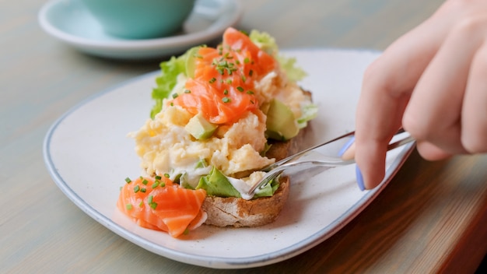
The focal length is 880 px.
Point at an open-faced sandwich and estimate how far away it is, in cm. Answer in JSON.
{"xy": [217, 137], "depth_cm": 62.2}
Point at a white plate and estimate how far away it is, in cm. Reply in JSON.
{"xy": [305, 214], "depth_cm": 60.0}
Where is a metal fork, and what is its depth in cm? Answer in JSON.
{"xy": [320, 157], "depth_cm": 61.5}
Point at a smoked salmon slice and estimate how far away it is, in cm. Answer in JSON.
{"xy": [225, 79], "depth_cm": 66.2}
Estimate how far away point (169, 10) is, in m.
0.87
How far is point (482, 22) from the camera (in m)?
0.44
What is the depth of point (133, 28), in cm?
87.5
